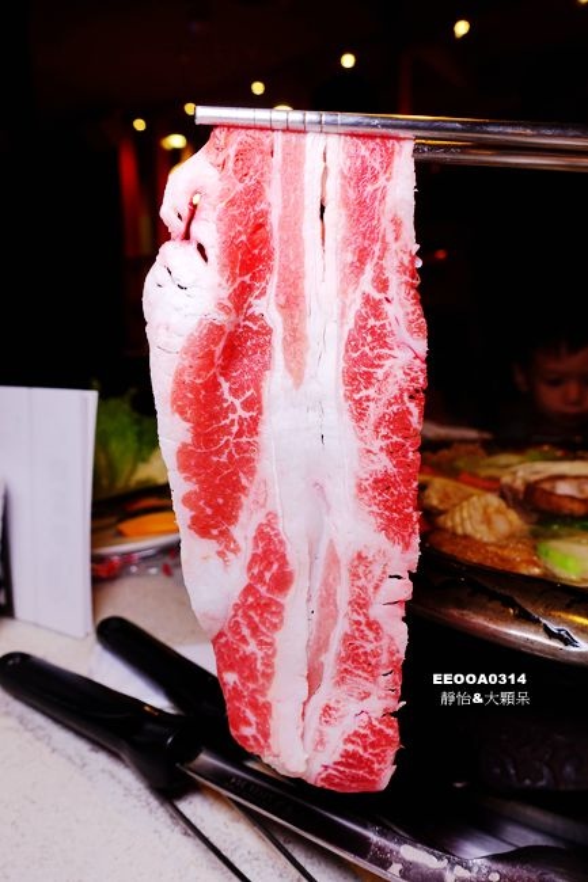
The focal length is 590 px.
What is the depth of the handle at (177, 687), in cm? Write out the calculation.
Edges: (99, 621), (241, 750)
Physical span ≈ 11.3 cm
Span in the image = √((241 − 99)² + (750 − 621)²) = 192 px
Depth = focal length × physical span / span in the image = 590 × 11.3 / 192 = 34.7 cm
